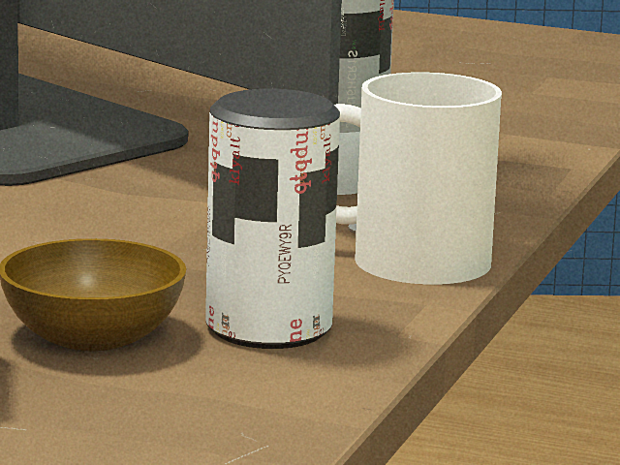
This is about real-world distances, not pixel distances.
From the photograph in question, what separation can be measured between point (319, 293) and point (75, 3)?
0.367 m

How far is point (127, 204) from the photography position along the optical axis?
4.637 ft

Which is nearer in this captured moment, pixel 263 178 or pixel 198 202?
pixel 263 178

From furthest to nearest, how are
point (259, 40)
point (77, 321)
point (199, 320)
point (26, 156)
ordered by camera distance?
1. point (26, 156)
2. point (259, 40)
3. point (199, 320)
4. point (77, 321)

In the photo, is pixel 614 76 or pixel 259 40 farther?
pixel 614 76

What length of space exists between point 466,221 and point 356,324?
10.2 centimetres

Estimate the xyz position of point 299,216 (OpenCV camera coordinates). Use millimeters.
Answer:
(-5, -8, 1166)

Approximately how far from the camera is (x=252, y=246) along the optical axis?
46.02 inches

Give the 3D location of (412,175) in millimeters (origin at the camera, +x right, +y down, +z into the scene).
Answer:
(56, -31, 1274)

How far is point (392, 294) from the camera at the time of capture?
4.182 feet

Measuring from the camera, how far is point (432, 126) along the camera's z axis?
4.146 ft

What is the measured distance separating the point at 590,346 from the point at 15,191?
2.392m

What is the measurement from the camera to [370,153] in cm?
128.8

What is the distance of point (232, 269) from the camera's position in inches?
46.36

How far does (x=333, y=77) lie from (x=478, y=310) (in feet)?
0.548

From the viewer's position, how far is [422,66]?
1.769 meters

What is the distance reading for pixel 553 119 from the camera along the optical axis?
64.32 inches
